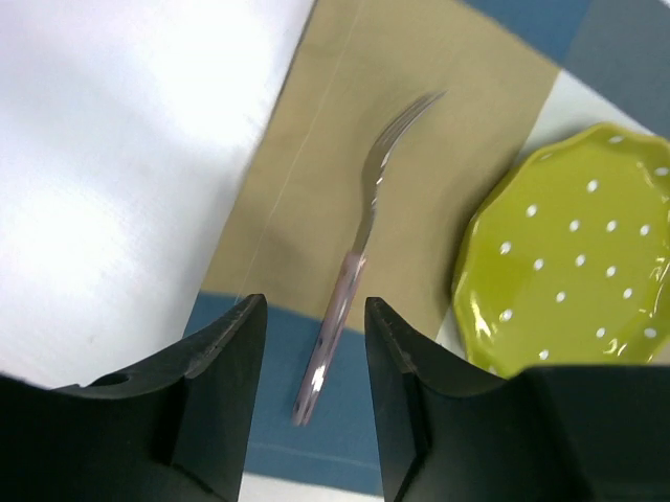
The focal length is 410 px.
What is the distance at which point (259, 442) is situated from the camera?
0.837 feet

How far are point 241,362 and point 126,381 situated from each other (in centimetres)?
4.2

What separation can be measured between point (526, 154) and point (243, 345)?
0.728 ft

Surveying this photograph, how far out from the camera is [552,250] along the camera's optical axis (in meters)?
0.271

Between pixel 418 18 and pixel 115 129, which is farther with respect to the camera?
pixel 418 18

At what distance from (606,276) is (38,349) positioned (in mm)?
359

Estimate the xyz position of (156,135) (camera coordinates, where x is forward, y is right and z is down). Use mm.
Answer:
(203, -87, -61)

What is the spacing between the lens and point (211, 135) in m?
0.209

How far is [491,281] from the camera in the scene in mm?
264

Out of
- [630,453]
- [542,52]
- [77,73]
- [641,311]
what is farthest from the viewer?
[641,311]

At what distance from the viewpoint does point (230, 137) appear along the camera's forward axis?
0.693 ft

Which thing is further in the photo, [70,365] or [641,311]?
[641,311]

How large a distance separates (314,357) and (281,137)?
130 millimetres

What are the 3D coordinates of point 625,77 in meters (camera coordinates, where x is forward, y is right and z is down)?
(0.260, 0.190, -0.116)

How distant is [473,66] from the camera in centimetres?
23.3

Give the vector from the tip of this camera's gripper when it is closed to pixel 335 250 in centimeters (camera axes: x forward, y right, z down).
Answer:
(8.8, 0.8, -2.1)

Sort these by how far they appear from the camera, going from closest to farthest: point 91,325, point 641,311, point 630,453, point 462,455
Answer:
point 630,453
point 462,455
point 91,325
point 641,311

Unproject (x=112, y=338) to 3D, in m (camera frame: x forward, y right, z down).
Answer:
(0.219, -0.118, 0.044)

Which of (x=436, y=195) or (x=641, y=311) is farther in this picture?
(x=641, y=311)

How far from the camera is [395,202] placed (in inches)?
9.46

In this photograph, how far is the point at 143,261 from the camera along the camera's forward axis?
0.703 ft

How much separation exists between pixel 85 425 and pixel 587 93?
309mm

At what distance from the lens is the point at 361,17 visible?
0.697ft

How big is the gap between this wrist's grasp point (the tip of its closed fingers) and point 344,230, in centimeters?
9.4

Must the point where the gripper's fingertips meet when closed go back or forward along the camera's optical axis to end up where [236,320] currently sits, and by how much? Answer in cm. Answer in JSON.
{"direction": "back", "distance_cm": 3.5}

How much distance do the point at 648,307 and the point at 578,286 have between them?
69mm

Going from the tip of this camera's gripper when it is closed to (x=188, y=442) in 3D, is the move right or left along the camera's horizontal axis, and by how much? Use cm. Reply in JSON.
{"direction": "left", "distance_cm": 2.0}
